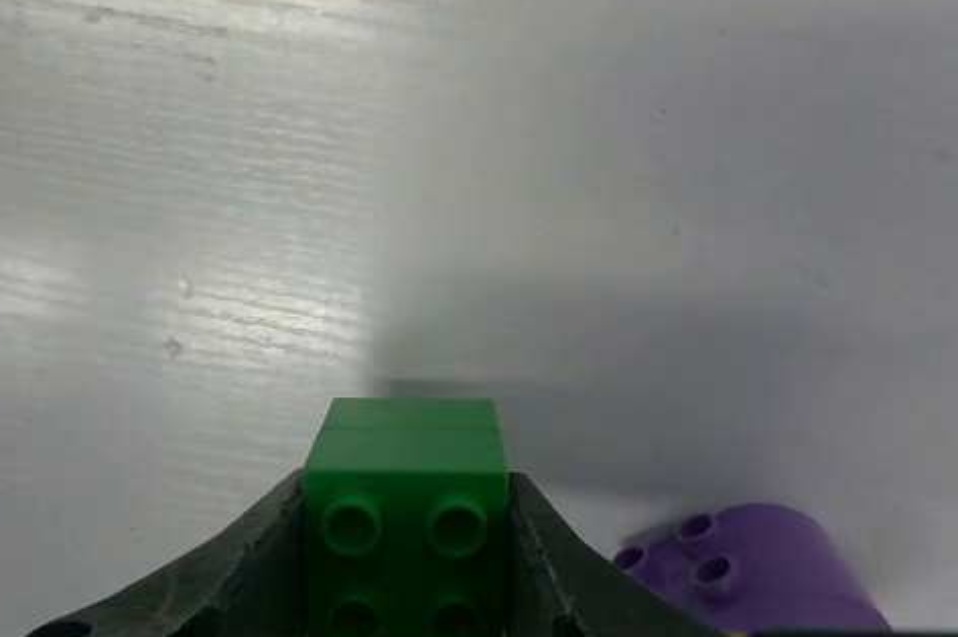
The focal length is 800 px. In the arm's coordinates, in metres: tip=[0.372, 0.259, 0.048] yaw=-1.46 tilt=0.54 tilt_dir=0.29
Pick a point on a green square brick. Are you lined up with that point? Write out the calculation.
Green square brick: pixel (406, 540)
Spot straight below the gripper: (409, 492)
Offset right in the image ≈ 0.003 m
Offset up in the image ≈ 0.002 m
Image right, in the arm's axes = (cos(yaw), sin(yaw)) = (cos(-1.46), sin(-1.46)) = (0.111, -0.994)
Image up, in the arm's axes = (-sin(yaw), cos(yaw)) = (0.994, 0.111)
Move = offset right × image right + offset up × image up = 0.003 × (0.111, -0.994) + 0.002 × (0.994, 0.111) = (0.002, -0.003) m
New position = tip + move = (0.372, 0.259) + (0.002, -0.003) = (0.374, 0.256) m
Length of the move = √(0.002² + (-0.003)²) = 0.004 m
Lined up (within 0.02 m)? 0.004 < 0.02, so yes
